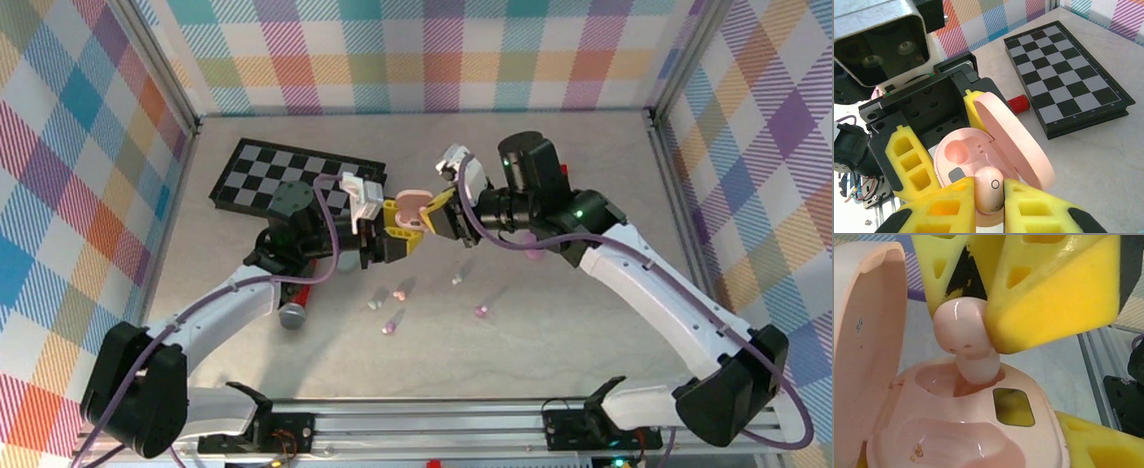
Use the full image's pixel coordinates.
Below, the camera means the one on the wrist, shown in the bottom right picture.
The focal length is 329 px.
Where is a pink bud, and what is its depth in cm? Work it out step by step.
Position in the image: (966, 335)
Edge pixels: (943, 348), (987, 336)
Span in the image = √((987 - 943)² + (348 - 336)²) = 46 px
True span ≈ 1.1 cm
Distance = focal length · true span / span in the image = 329 · 1.1 / 46 = 7.9 cm
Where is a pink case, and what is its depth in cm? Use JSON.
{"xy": [970, 455], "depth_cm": 6.4}
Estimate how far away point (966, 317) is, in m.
0.074
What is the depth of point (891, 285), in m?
0.089
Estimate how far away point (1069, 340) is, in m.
0.665
